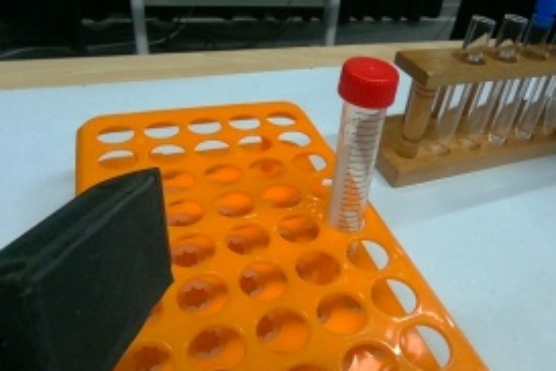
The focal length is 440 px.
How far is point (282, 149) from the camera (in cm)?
23.8
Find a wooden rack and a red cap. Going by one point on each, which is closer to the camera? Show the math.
Wooden rack: pixel (436, 68), depth ≈ 26.6 cm
Red cap: pixel (369, 76), depth ≈ 15.7 cm
Depths: 15.7 < 26.6
Answer: red cap
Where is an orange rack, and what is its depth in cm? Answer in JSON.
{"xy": [302, 327], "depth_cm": 15.6}
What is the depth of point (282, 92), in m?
0.392
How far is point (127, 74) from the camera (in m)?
0.416
